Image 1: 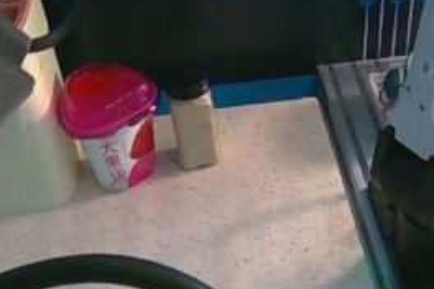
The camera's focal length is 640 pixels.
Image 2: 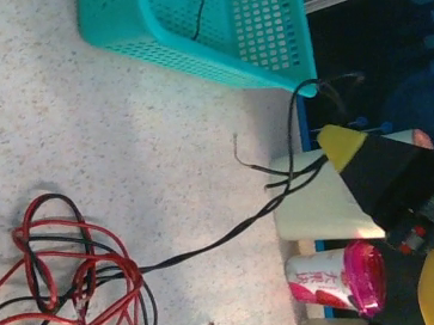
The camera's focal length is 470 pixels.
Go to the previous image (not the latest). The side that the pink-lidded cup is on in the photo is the left.
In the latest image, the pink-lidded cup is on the right.
